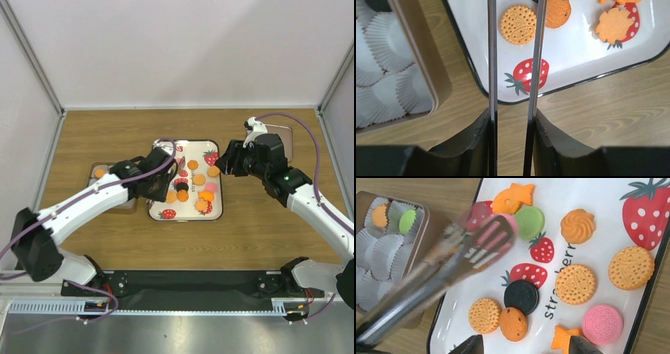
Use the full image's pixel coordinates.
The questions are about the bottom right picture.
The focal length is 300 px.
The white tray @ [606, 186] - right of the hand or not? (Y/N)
Y
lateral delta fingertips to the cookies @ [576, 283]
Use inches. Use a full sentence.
Measured sideways from the fingers, the position of the cookies @ [576, 283] is 2.3 inches to the right.
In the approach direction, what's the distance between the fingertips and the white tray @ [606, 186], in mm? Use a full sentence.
The along-axis distance from the fingertips to the white tray @ [606, 186] works out to 253 millimeters.
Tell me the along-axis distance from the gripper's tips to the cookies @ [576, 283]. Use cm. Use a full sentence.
Counting only the direction the gripper points, the cookies @ [576, 283] is ahead of the jaw tips by 15.8 centimeters.
